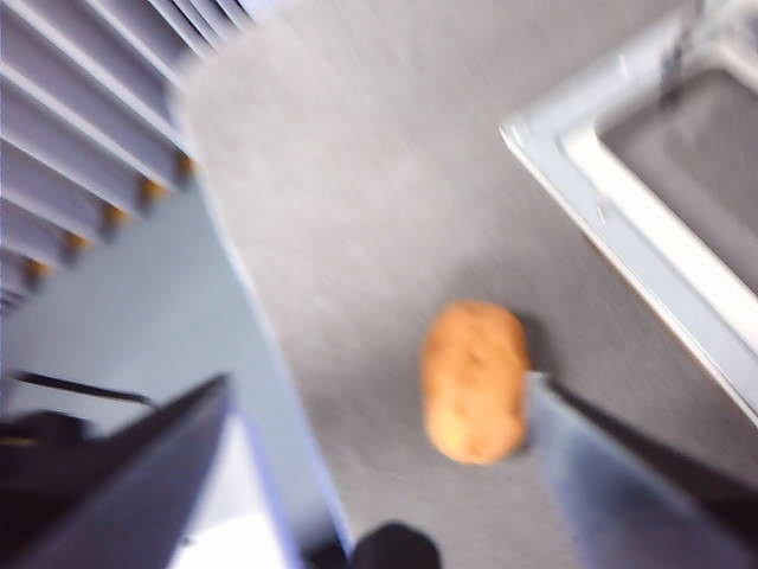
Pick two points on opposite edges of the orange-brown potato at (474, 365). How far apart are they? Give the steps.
Physical size ≈ 9.0 cm
Edge pixels: (474, 300), (474, 464)
Apparent size = 464 − 300 = 164 px
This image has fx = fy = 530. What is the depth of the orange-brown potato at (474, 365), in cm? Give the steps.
Depth = focal length × physical size / apparent size = 530 × 9.0 / 164 = 29.1 cm
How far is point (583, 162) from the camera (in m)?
0.319
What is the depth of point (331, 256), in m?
0.406
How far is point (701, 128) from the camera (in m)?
0.346
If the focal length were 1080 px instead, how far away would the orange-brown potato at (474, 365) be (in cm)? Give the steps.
Depth = focal length × physical size / apparent size = 1080 × 9.0 / 164 = 59.3 cm
